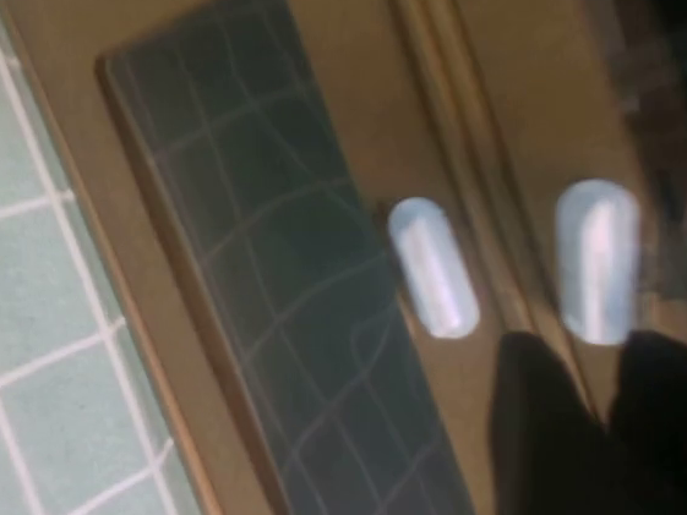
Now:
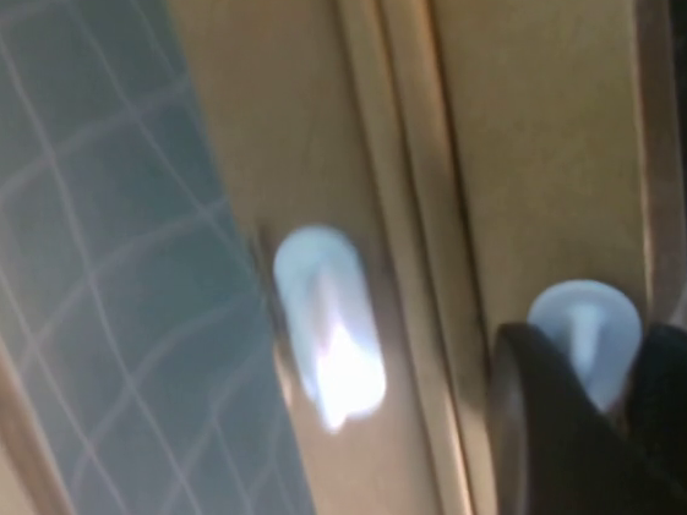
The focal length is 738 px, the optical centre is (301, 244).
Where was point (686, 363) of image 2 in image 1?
on the gripper
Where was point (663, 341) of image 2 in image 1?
on the gripper
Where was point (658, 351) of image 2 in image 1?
on the gripper
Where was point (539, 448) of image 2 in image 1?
on the gripper
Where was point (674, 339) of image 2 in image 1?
on the gripper
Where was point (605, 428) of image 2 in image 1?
on the gripper
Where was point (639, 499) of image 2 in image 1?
on the gripper
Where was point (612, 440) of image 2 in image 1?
on the gripper
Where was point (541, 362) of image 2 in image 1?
on the gripper
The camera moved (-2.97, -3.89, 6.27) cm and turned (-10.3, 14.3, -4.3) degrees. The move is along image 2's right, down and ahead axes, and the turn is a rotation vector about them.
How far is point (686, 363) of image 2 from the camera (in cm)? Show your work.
Same point in image 1: it moves with the camera, so can't triangulate
Depth by eye ≈ 10.0 cm
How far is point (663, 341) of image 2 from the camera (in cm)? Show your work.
Same point in image 1: it moves with the camera, so can't triangulate
Depth by eye ≈ 10.7 cm
